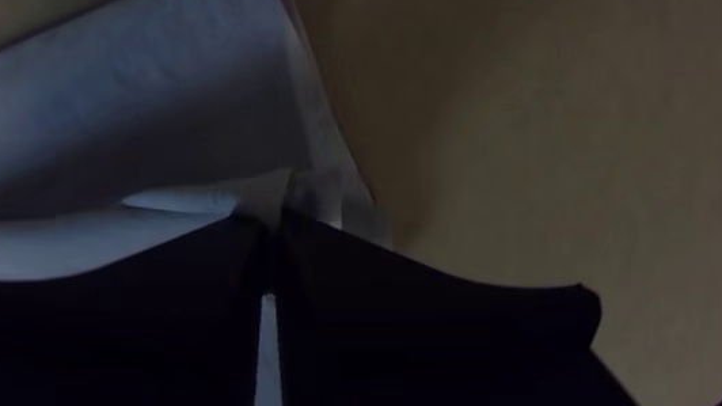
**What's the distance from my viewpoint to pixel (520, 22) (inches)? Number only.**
6.6

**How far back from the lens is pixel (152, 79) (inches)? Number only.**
5.8

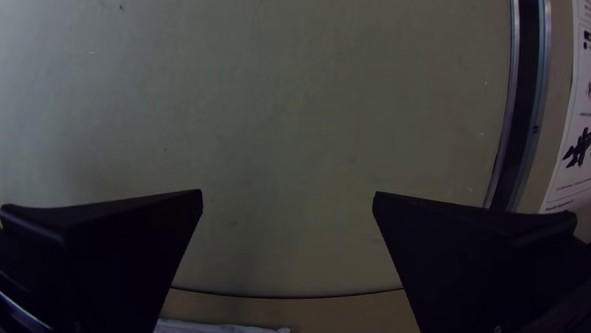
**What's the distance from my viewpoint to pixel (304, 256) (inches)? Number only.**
19.4

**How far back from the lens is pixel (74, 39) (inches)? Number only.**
12.8

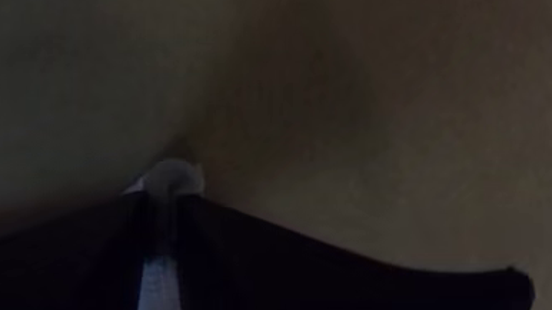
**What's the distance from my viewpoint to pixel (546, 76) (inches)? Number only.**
5.0

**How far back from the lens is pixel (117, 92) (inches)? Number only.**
4.6

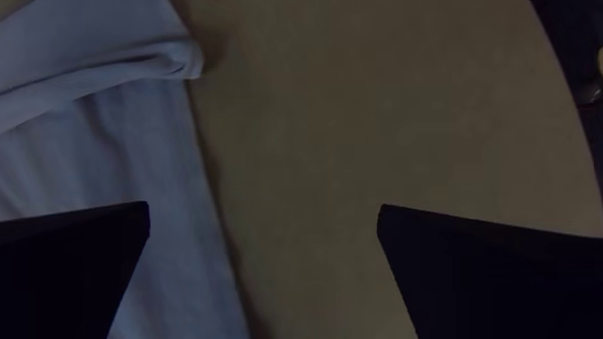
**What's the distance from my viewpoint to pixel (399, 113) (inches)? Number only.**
10.6

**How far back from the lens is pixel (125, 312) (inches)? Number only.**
9.5

